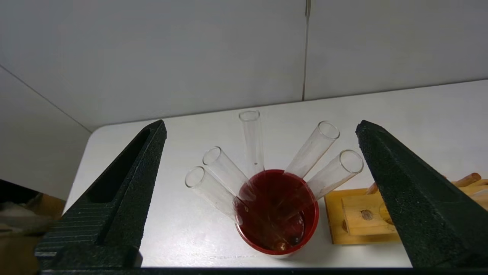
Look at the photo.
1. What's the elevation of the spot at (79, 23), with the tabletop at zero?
approx. 19.7 centimeters
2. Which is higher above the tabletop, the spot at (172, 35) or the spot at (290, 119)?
the spot at (172, 35)
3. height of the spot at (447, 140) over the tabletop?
approx. 0.0 centimeters
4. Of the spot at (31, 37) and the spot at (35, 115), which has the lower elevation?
the spot at (35, 115)
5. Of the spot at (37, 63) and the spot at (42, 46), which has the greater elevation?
the spot at (42, 46)
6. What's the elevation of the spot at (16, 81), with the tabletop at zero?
approx. 13.2 centimeters
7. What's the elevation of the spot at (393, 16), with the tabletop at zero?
approx. 13.7 centimeters
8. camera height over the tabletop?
approx. 33.5 centimeters
